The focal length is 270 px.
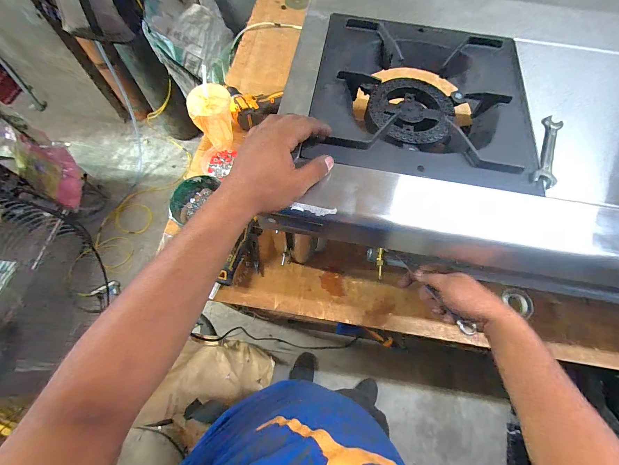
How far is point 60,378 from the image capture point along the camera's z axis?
232 mm

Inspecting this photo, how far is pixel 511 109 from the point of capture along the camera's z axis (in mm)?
375

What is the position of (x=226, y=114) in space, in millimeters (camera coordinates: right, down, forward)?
(-186, -263, 605)

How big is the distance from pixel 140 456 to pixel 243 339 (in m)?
0.552

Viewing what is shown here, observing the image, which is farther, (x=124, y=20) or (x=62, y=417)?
(x=124, y=20)

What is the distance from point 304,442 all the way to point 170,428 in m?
1.208

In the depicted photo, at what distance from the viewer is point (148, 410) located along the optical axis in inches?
30.51

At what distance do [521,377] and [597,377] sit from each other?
0.978 metres

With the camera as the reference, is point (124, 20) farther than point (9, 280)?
No

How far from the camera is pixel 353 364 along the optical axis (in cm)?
126.7

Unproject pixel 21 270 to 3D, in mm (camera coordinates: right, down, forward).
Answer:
(-1209, 158, 1134)

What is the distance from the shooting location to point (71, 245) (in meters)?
1.315

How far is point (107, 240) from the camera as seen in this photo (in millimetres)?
1383

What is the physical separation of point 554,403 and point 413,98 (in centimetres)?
43.5

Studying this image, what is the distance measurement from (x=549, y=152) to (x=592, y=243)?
127 mm

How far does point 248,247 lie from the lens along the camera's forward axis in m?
0.589

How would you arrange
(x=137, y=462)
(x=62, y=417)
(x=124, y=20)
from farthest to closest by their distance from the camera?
(x=137, y=462) > (x=124, y=20) > (x=62, y=417)

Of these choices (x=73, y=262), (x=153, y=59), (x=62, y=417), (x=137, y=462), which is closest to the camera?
(x=62, y=417)

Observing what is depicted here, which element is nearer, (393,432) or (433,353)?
(393,432)

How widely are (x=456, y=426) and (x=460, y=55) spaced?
1.398 metres

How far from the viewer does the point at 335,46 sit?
1.351 feet

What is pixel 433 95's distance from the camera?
17.02 inches

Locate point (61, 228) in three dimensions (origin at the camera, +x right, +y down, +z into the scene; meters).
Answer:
(-1.158, -0.020, 1.265)
